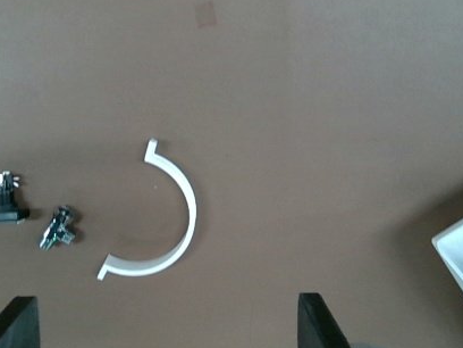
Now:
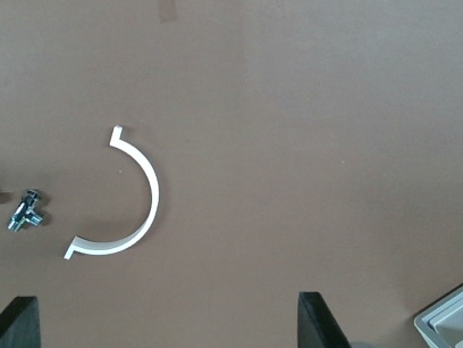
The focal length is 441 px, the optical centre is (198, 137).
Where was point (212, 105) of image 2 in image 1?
[255, 116]
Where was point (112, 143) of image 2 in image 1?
[147, 158]
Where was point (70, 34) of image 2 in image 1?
[102, 42]
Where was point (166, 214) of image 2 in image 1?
[204, 233]
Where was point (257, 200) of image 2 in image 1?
[302, 219]
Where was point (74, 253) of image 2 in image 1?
[107, 273]
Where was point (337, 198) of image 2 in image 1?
[392, 218]
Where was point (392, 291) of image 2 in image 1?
[452, 320]
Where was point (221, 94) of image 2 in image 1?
[264, 105]
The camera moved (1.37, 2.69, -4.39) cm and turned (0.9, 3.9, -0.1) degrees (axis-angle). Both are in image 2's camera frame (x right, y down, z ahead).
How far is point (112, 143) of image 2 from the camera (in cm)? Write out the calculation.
Same point in image 1: (147, 158)
Lens distortion: small
Without the rotation = (147, 158) rotated by (-0.9, -3.9, 0.1) degrees = (116, 165)
Shift in y = 165 - 143 = 22 px
Pixels from centre = 165 - 137 = 28 px
Depth = (focal length · move down - pixels from centre · move ahead) / shift = (441 · 2.69 - 28 · (-4.39)) / 22 = (1186.29 - (-122.92)) / 22 = 1309.21 / 22 = 59.5 cm
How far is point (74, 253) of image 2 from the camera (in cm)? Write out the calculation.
Same point in image 1: (107, 273)
Lens distortion: small
Without the rotation = (107, 273) rotated by (-0.9, -3.9, 0.1) degrees = (74, 283)
Shift in y = 283 - 253 = 30 px
Pixels from centre = 283 - 137 = 146 px
Depth = (focal length · move down - pixels from centre · move ahead) / shift = (441 · 2.69 - 146 · (-4.39)) / 30 = (1186.29 - (-640.94)) / 30 = 1827.23 / 30 = 60.9 cm
